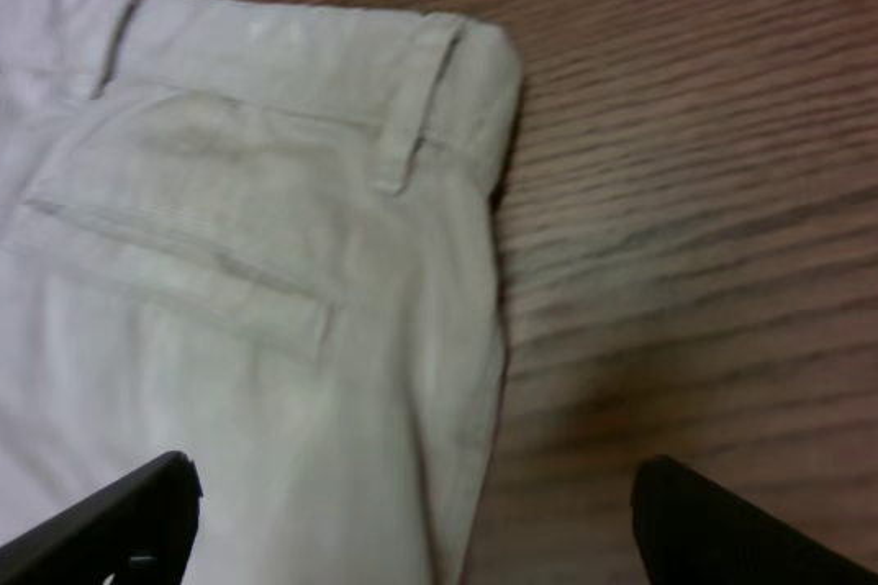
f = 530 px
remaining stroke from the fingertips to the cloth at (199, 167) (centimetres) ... 12.3
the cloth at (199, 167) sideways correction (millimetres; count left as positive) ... 80
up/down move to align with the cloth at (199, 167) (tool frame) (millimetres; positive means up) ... 30
